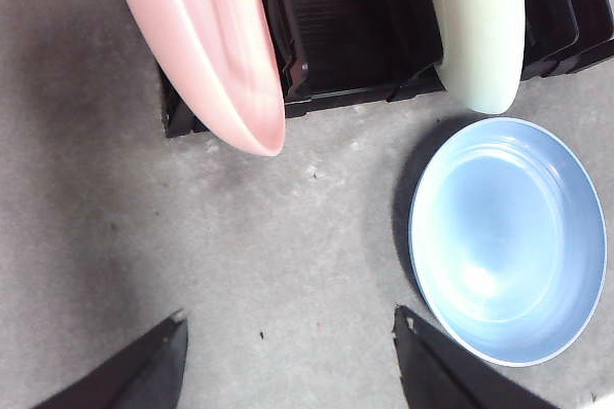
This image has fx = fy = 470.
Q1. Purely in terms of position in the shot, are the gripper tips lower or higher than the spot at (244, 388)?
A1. In the shot, the gripper tips appear higher than the spot at (244, 388).

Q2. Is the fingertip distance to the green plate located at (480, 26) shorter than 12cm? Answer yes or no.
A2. no

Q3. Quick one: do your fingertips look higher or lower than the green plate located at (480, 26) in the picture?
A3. The fingertips are lower in the picture.

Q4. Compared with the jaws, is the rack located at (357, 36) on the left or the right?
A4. It's right for the rack located at (357, 36).

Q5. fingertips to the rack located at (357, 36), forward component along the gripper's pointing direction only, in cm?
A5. Around 29.3cm forward.

